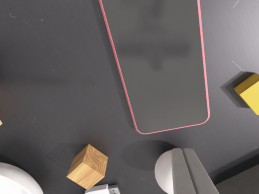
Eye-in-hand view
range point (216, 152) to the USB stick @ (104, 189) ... 5.2 inches
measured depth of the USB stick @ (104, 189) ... 9.3 inches
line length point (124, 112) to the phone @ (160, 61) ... 2.4 inches
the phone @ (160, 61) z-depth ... 6.5 inches
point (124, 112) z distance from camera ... 7.8 inches
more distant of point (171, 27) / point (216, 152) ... point (216, 152)
